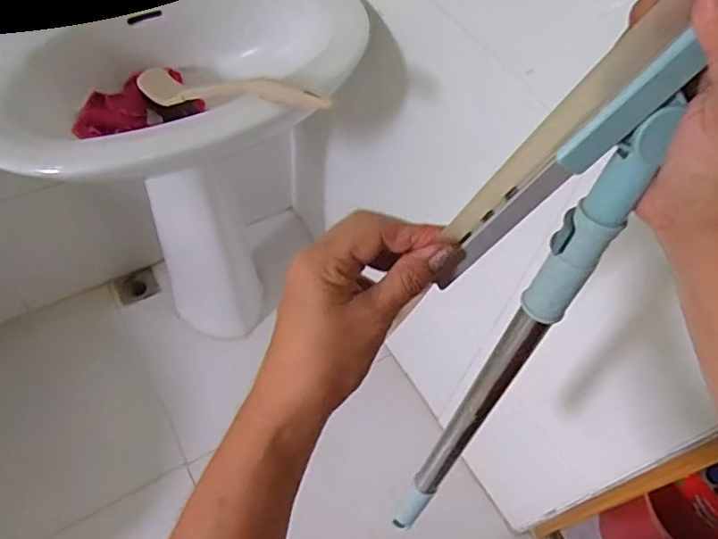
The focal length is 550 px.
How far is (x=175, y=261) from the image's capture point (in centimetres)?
125.8

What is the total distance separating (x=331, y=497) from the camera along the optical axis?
1.181m

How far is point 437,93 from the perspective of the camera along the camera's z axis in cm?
81.4

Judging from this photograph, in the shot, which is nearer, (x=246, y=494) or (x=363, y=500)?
(x=246, y=494)

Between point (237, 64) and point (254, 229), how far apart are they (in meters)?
0.619

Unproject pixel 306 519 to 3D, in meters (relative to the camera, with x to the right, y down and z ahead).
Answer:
(-0.110, 0.529, 1.152)

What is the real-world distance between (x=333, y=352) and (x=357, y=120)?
2.873 ft

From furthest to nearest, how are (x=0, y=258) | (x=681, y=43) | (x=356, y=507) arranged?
(x=0, y=258) > (x=356, y=507) > (x=681, y=43)

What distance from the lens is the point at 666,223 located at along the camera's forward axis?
0.786 feet

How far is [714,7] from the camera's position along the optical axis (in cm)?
19.0

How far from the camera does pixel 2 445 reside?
1297mm

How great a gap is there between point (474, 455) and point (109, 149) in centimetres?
97.1

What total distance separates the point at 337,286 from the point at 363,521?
106.6cm

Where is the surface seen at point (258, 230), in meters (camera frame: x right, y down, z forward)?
(-0.279, -0.108, 1.514)

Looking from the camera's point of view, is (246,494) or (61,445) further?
(61,445)

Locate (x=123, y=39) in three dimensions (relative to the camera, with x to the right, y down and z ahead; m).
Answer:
(-0.389, -0.380, 0.901)

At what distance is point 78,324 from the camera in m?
1.467

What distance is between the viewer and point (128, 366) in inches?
57.68

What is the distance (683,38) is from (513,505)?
1.141 meters

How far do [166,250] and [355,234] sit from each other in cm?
106.6

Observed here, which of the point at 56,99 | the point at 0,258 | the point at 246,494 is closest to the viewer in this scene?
the point at 246,494

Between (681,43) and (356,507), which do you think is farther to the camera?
(356,507)

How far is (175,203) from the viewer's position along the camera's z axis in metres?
1.113
